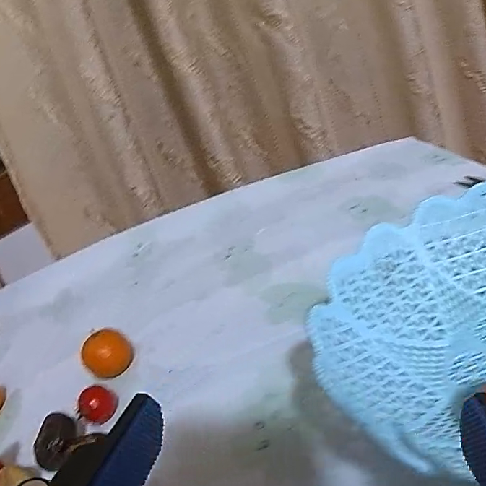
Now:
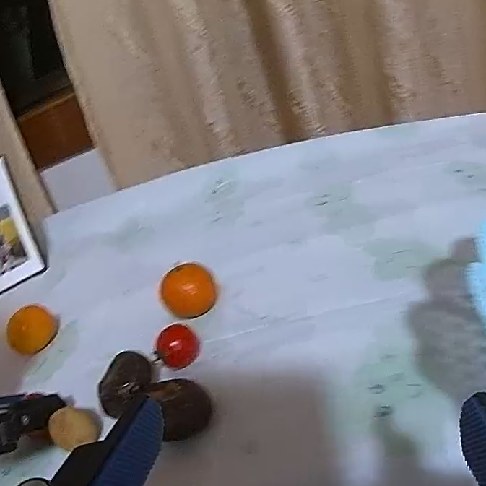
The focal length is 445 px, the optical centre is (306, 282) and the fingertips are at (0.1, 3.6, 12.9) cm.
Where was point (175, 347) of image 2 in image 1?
[93, 405]
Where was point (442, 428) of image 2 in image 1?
[313, 456]
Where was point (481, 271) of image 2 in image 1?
[329, 311]
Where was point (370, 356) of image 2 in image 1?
[255, 396]
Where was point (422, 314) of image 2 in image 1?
[303, 352]
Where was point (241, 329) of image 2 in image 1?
[152, 384]
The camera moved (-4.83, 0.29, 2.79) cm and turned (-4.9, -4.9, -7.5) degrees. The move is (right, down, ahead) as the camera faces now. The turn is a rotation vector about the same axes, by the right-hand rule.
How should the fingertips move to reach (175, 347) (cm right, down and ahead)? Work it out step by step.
Same point in image 1: (93, 405)
Lens distortion: too large to triangulate
Depth by eye ≈ 24.6 cm
Right of the camera ≈ -7.6 cm
Down from the camera ≈ 3.8 cm
Offset = (right, down, depth) − fingertips = (-7.6, 3.8, 24.6) − (0.1, 3.6, 12.9) = (-7.7, 0.2, 11.7) cm
Between the fingers? no
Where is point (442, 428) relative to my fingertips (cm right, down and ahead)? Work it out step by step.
Same point in image 1: (313, 456)
Lens distortion: too large to triangulate
Depth by eye ≈ 18.0 cm
Right of the camera ≈ 5.9 cm
Down from the camera ≈ 6.4 cm
Offset = (right, down, depth) − fingertips = (5.9, 6.4, 18.0) − (0.1, 3.6, 12.9) = (5.8, 2.8, 5.1) cm
Between the fingers? no
